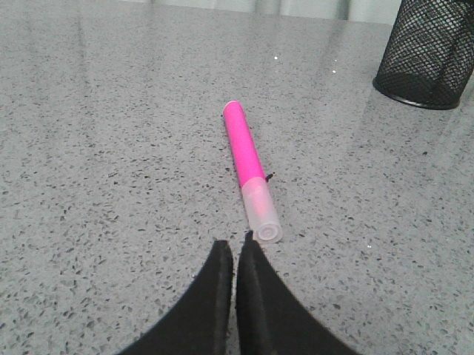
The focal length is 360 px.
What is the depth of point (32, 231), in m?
0.173
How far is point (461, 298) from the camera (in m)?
0.167
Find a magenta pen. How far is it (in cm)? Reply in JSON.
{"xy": [264, 222], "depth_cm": 18.5}
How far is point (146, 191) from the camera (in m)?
0.204
